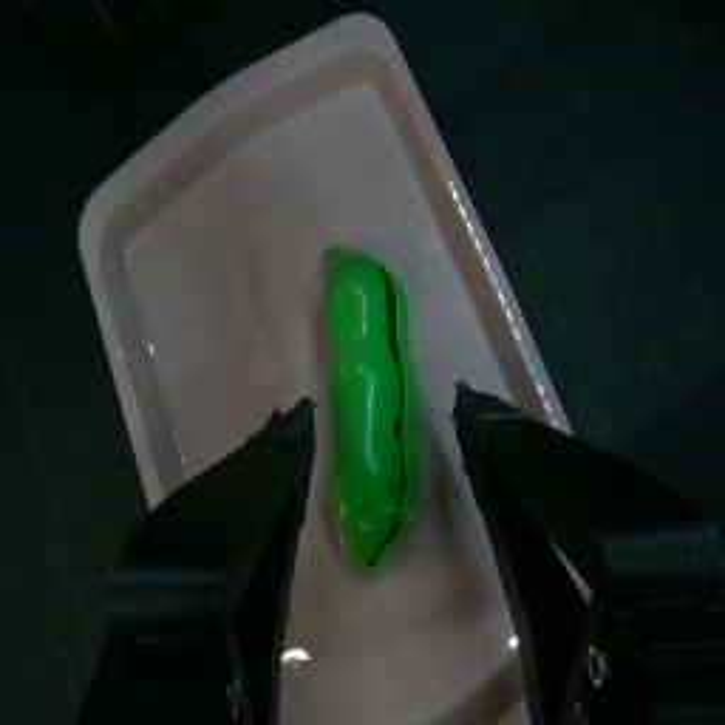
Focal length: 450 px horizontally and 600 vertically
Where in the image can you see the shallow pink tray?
(202, 202)
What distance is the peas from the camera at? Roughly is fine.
about 16 centimetres
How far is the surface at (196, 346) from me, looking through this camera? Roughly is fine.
about 20 centimetres
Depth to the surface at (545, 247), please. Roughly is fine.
about 19 centimetres
